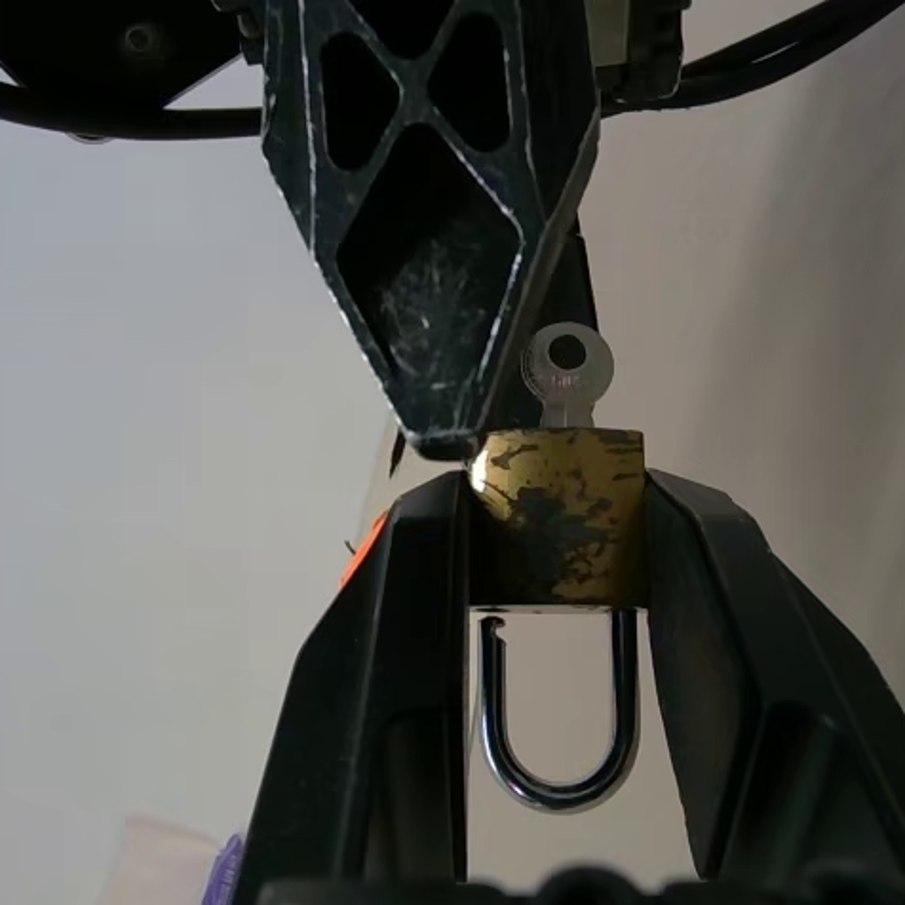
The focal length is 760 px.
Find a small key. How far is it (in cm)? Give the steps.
Location: (569, 360)
Edge pixels: (523, 375), (613, 375)
Size in the image = 613 - 523 = 90 px
Physical size ≈ 1.2 cm
Depth = focal length · physical size / size in the image = 760 · 1.2 / 90 = 10.1 cm
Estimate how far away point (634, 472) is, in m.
0.091
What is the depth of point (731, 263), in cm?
23.4
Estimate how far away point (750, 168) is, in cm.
24.3
